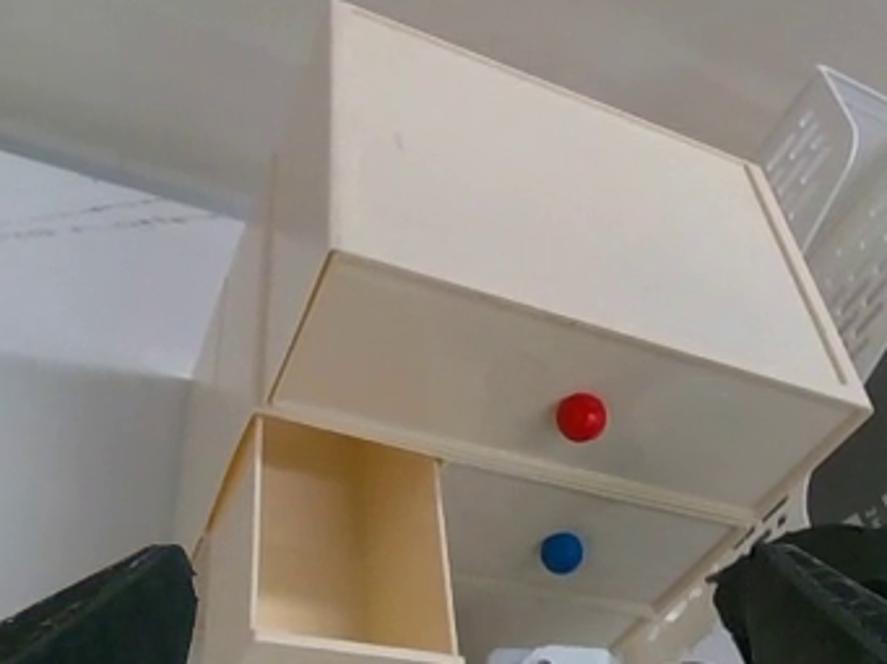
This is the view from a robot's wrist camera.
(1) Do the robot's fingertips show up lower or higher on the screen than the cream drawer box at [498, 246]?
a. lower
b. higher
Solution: a
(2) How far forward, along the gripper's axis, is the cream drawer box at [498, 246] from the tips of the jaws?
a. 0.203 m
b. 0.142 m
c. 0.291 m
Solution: a
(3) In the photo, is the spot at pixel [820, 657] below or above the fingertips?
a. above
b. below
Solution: b
